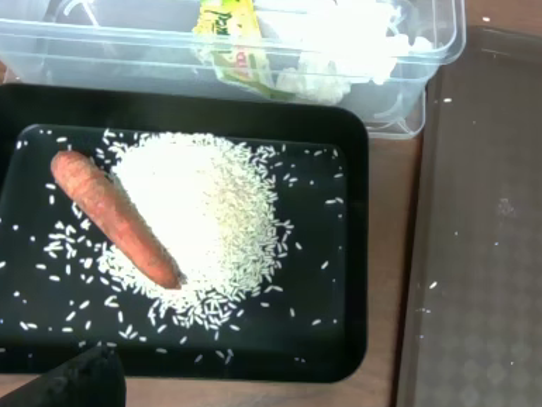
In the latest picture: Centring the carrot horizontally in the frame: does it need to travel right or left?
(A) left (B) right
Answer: B
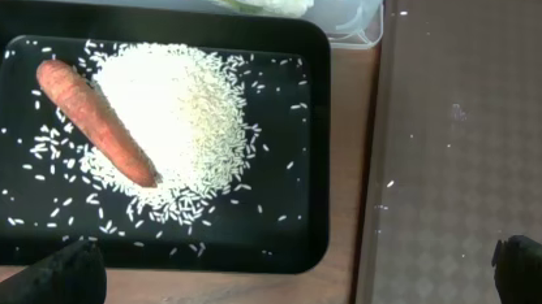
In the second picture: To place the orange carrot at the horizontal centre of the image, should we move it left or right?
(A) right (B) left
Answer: A
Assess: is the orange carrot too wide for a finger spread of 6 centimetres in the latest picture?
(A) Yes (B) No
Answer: B
